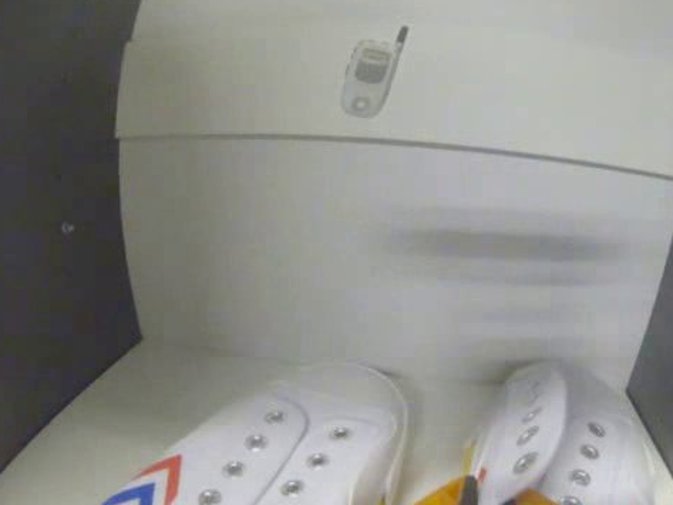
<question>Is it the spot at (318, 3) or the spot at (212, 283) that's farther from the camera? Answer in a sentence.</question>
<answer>I think the spot at (212, 283).</answer>
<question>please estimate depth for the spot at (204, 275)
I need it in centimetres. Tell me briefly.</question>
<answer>29.4 centimeters.</answer>
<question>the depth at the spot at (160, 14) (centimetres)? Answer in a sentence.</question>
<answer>It's roughly 24.9 centimeters from the lens.</answer>
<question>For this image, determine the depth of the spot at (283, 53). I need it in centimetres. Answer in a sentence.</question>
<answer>That's 24.1 centimeters.</answer>
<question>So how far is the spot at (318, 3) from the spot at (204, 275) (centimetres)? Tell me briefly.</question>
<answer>Around 19.5 centimeters, point to point.</answer>
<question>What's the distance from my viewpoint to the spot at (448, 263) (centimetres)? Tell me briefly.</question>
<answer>Approximately 25.4 centimeters.</answer>
